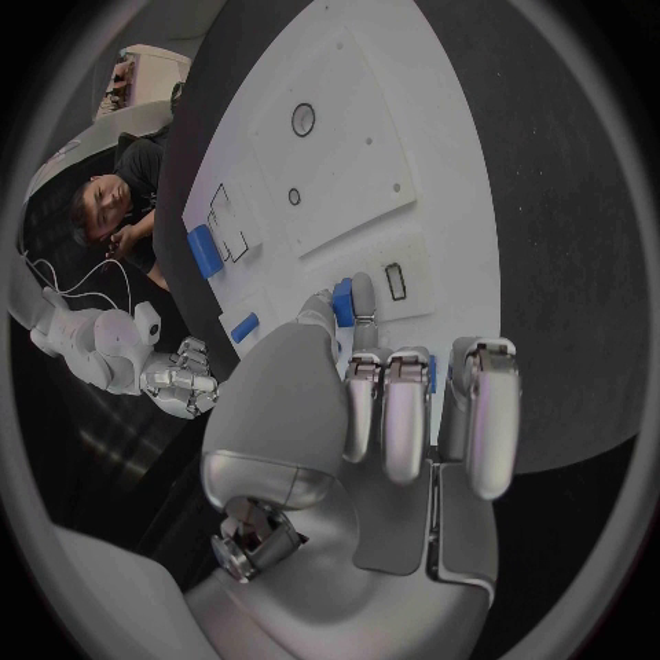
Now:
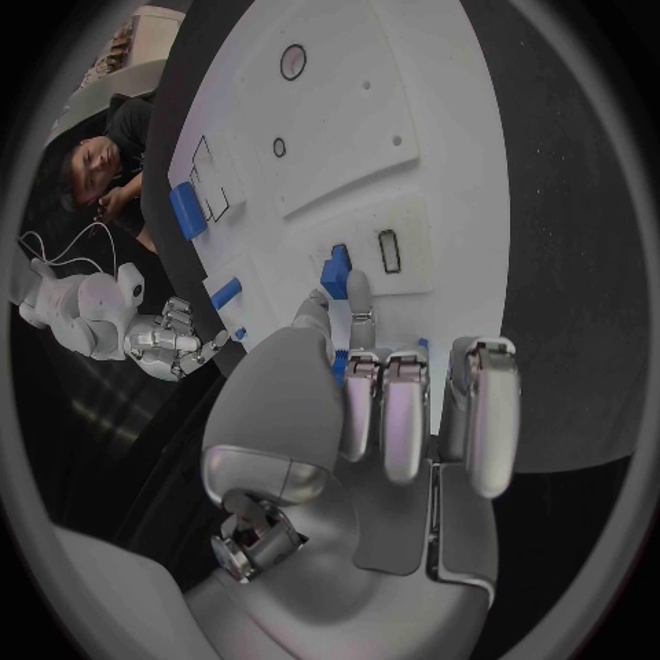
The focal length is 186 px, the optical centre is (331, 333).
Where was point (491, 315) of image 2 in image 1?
[489, 325]
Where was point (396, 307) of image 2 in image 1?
[404, 329]
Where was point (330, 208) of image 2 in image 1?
[342, 248]
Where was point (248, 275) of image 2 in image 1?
[265, 311]
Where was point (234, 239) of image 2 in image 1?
[251, 278]
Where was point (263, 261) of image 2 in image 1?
[280, 298]
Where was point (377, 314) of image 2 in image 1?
[387, 338]
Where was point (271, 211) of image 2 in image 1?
[287, 252]
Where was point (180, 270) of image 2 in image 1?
[194, 307]
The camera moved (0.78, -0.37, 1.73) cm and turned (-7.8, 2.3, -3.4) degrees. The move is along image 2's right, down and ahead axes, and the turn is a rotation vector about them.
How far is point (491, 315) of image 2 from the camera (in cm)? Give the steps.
In image 1: (489, 325)
Lens distortion: too large to triangulate
Estimated depth ≈ 10.1 cm
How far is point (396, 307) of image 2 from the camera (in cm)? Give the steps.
In image 1: (404, 329)
Lens distortion: small
With the camera's turn undone = (404, 329) rotated by (7.8, -2.3, 3.4) degrees = (397, 308)
Disparity in x = 397 - 396 = 1 px, too small to triangulate
Estimated depth ≈ 14.0 cm
